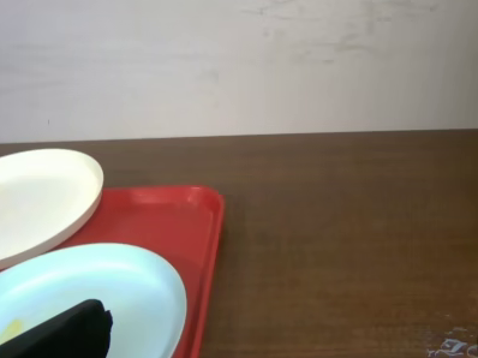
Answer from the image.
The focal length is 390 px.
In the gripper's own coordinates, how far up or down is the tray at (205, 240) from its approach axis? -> down 5.7 in
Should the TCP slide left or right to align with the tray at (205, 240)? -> left
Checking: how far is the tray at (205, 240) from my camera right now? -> 15.3 in
